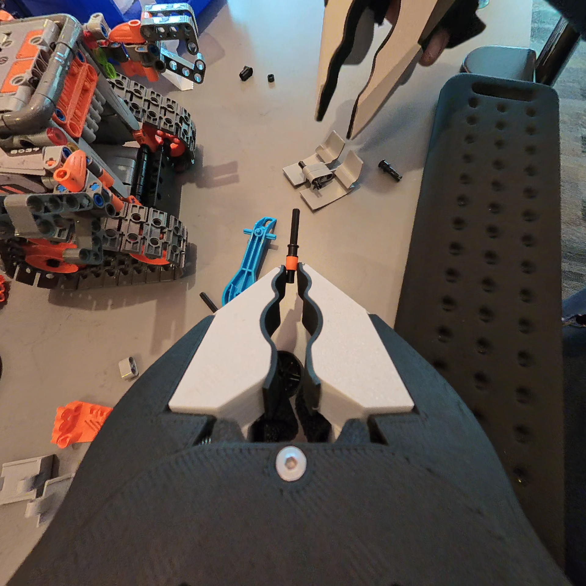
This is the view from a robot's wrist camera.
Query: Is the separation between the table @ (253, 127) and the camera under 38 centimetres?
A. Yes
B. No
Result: A.
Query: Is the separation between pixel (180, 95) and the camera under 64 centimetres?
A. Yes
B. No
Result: A.
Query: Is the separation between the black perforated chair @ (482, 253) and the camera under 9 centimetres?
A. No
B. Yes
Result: A.
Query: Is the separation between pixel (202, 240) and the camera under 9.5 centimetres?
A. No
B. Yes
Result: A.
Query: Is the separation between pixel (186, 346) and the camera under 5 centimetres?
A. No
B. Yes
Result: A.
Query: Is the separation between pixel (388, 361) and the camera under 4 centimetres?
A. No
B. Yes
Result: A.
